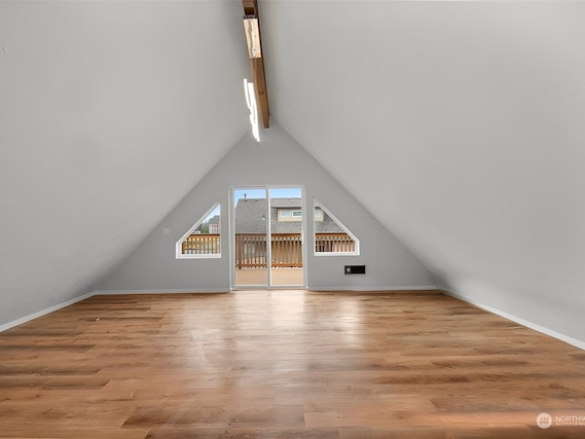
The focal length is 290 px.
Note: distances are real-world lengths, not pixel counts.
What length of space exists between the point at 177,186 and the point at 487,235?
408 centimetres

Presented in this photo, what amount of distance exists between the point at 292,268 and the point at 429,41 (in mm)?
6569

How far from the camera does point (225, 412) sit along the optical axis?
71.0 inches

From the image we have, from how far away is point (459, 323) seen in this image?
3491 mm

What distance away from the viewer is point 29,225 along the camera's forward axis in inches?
95.1

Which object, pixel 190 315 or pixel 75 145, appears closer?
pixel 75 145

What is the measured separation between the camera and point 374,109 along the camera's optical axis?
104 inches

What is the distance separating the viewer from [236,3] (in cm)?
270

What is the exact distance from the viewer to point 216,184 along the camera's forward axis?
5.31m

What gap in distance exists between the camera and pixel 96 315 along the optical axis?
12.7 ft

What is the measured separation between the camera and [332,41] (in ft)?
7.72

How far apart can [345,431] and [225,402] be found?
2.58 ft

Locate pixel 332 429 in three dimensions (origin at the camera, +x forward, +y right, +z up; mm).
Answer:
(1661, 225, -1189)

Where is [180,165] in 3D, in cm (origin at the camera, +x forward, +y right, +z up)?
(406, -158, 77)

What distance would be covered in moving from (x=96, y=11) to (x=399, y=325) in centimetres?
385

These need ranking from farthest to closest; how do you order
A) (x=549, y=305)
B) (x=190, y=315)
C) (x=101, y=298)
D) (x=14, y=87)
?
(x=101, y=298) > (x=190, y=315) > (x=549, y=305) > (x=14, y=87)

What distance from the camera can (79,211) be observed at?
2.84 m

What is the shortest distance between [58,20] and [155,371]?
245cm

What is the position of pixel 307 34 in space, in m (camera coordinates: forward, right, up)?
(2.54, 0.13, 1.61)

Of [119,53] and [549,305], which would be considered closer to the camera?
[119,53]

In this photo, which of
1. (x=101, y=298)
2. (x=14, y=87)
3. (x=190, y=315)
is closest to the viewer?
(x=14, y=87)

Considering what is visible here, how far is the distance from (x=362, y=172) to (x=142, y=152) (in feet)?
8.85
